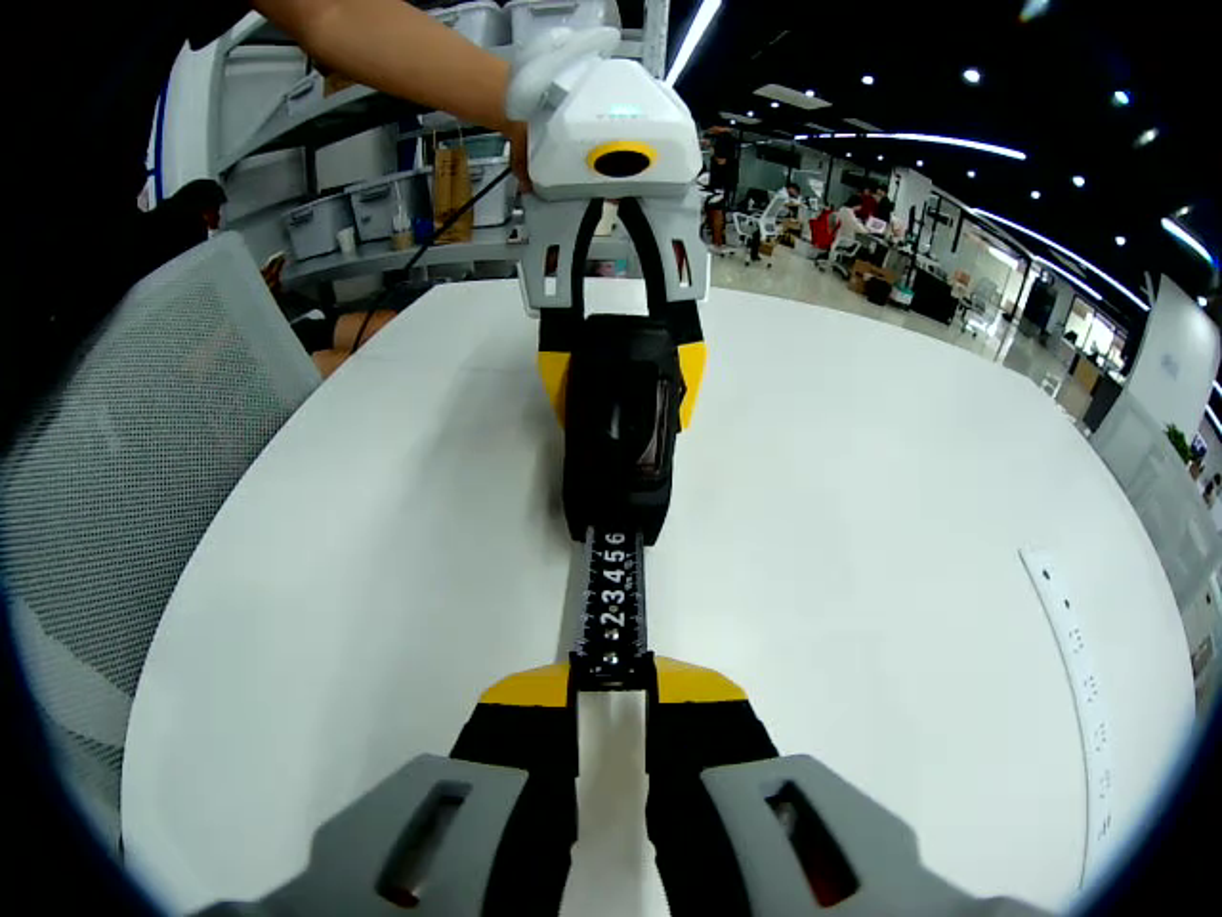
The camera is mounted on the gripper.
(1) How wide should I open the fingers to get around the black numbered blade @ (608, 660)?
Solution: About 2.1cm, judging by the image.
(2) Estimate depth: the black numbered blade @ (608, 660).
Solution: Looks like 11.4cm.
